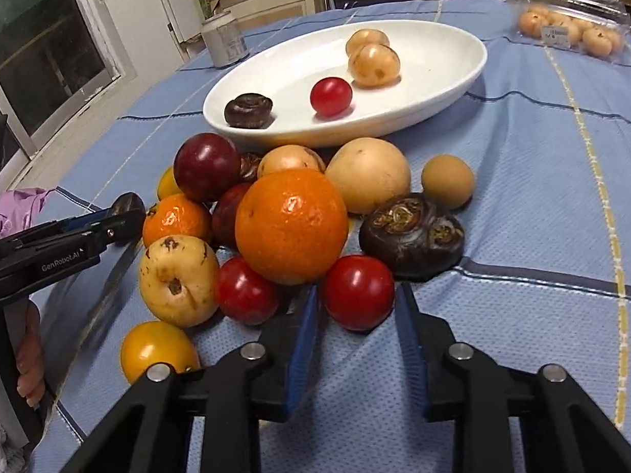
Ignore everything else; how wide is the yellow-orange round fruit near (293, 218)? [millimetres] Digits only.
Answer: 45
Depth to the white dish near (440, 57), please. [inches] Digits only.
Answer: 10.6
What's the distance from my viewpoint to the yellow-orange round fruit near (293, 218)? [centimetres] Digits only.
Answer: 10.8
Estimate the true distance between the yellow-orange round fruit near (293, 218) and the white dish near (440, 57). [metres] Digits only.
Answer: 0.247
